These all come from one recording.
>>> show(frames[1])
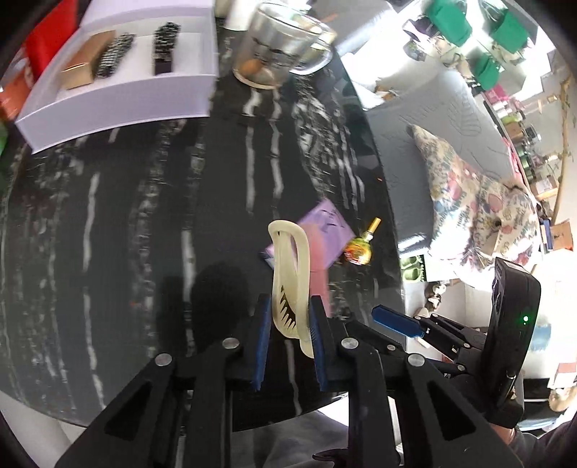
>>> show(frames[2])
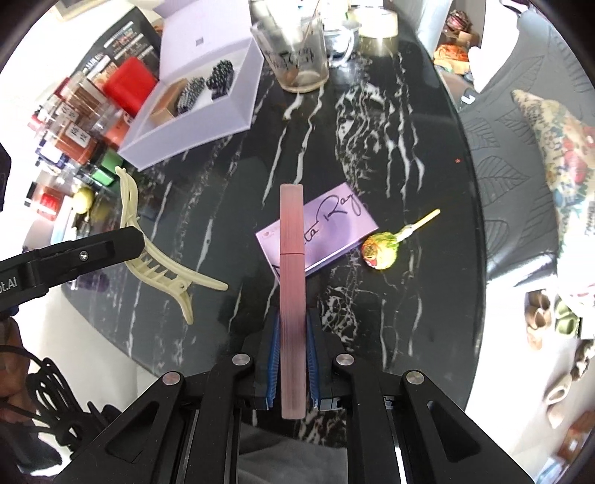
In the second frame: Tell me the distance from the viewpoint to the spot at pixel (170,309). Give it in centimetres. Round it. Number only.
22
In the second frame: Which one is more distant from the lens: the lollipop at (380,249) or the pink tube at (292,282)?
lollipop
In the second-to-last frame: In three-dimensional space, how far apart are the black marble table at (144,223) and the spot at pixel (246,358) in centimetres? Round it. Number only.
15
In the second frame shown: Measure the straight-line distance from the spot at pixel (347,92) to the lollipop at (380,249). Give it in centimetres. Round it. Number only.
22
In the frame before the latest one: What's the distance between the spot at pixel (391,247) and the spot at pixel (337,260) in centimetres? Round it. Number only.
10
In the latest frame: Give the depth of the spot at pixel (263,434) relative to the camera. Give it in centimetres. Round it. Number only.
16
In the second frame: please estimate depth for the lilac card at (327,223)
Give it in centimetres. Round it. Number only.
18
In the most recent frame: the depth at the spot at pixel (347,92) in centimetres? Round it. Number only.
24
